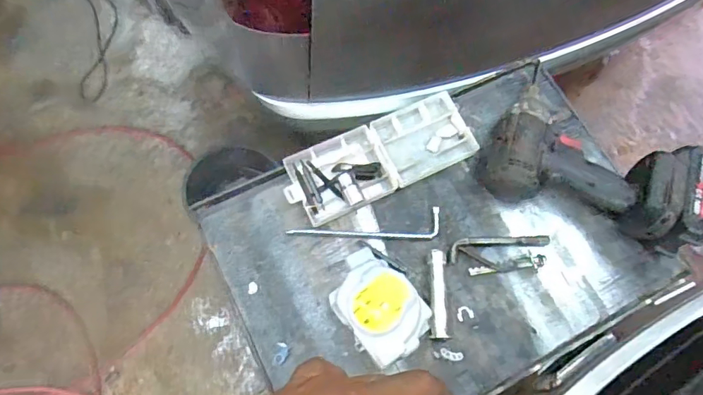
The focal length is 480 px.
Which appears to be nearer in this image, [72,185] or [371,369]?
[371,369]

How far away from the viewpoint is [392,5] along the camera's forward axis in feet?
3.915

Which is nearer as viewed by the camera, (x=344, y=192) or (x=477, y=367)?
(x=477, y=367)

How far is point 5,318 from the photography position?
127.3 cm

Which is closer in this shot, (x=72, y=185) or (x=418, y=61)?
(x=418, y=61)

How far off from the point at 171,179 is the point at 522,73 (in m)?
1.137

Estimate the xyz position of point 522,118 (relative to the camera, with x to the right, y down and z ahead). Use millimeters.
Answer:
(191, -88, 533)

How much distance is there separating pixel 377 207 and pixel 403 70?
787 millimetres

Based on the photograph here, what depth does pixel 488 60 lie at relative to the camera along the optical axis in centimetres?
124.2

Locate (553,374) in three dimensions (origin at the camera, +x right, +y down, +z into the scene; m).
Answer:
(0.453, 0.397, 1.076)

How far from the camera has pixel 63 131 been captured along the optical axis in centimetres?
149.8

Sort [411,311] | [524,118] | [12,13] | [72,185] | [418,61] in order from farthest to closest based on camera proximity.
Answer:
[12,13], [72,185], [418,61], [524,118], [411,311]

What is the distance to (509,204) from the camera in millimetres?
561

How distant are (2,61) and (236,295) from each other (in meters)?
1.687

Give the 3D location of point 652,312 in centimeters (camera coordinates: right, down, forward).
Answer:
(68.6, 26.3, 109.1)

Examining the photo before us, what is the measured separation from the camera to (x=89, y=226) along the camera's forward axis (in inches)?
55.22

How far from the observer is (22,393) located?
122.1cm

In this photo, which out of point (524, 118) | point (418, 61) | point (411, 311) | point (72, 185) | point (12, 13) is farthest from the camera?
point (12, 13)

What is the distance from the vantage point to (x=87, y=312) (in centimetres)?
130.9

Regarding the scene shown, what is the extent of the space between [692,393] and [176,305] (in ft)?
3.910

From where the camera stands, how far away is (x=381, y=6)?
119.9 centimetres

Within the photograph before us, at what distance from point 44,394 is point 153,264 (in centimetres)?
40.4

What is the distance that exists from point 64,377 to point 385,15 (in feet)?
4.037
